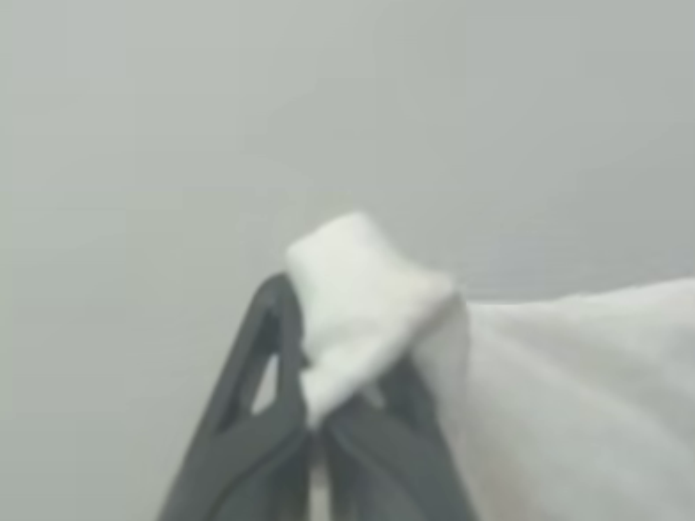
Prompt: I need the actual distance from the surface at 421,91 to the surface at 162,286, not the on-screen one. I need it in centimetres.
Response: 25.2 cm

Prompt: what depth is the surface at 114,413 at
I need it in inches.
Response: 25.8 in

